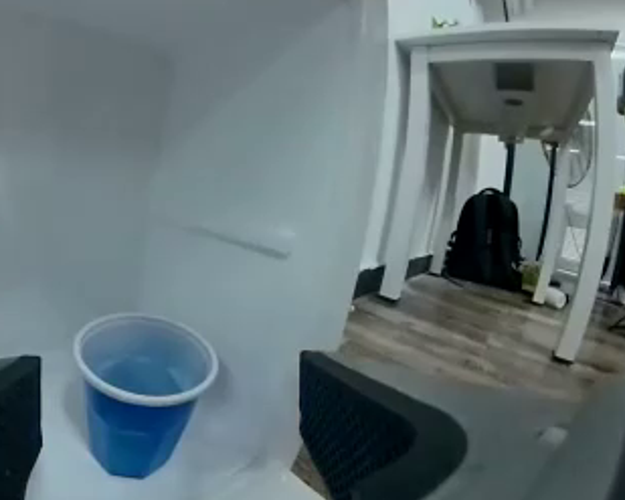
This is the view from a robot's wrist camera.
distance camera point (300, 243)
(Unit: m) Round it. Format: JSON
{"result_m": 0.17}
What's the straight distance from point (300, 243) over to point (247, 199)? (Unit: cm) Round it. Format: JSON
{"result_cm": 4}
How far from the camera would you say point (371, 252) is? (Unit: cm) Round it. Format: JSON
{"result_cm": 92}
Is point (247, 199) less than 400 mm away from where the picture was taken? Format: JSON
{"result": true}
